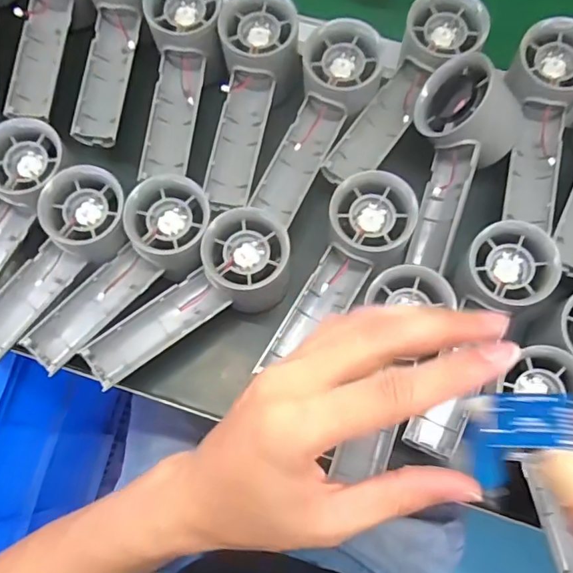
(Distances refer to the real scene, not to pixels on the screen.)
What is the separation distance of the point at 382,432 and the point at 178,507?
0.150m

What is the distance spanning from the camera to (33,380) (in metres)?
0.515

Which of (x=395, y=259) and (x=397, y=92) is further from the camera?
(x=397, y=92)

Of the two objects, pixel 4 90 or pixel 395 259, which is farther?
pixel 4 90

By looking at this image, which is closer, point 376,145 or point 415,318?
point 415,318

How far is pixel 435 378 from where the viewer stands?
16.8cm

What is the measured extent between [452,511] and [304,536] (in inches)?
13.47

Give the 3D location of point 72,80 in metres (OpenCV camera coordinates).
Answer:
(-0.162, -0.151, 0.405)

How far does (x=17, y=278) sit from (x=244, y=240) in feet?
0.540

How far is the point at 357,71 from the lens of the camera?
0.382 metres

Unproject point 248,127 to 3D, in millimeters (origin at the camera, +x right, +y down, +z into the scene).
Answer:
(-29, -116, 401)

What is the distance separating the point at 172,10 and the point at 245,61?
6.9 cm

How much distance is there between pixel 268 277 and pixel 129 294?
106 millimetres

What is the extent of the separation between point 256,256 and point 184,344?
0.090m

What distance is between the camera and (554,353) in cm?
29.7

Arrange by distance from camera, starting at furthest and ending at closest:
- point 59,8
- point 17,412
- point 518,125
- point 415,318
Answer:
1. point 17,412
2. point 59,8
3. point 518,125
4. point 415,318

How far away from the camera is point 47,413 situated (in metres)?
0.555

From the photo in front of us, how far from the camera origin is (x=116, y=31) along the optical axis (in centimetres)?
42.3

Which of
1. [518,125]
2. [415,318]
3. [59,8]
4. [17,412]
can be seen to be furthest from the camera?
[17,412]

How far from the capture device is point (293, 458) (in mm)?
169

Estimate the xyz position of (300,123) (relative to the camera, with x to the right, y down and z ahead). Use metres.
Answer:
(0.010, -0.117, 0.392)

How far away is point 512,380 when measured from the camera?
0.303 meters

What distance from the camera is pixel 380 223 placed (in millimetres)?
347
